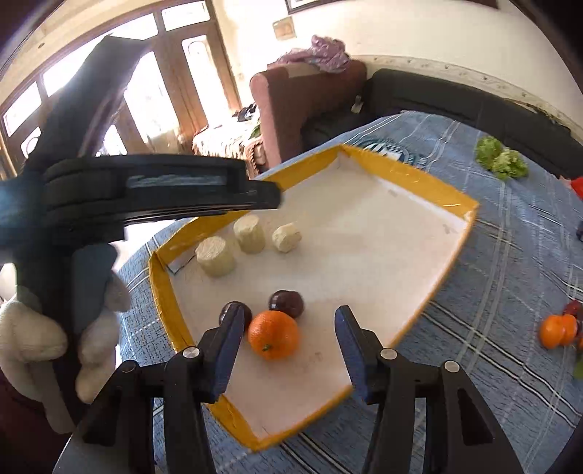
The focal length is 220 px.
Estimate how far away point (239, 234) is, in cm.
23.2
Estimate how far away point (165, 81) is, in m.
1.86
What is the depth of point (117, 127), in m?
1.78
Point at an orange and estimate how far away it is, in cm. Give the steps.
Location: (272, 333)
Opposite edges: (247, 337), (299, 332)
Apparent span = sqrt((299 - 247)^2 + (337 - 332)^2) = 52 px
Physical span: about 3.7 cm
Depth = focal length * physical span / apparent span = 220 * 3.7 / 52 = 15.7 cm
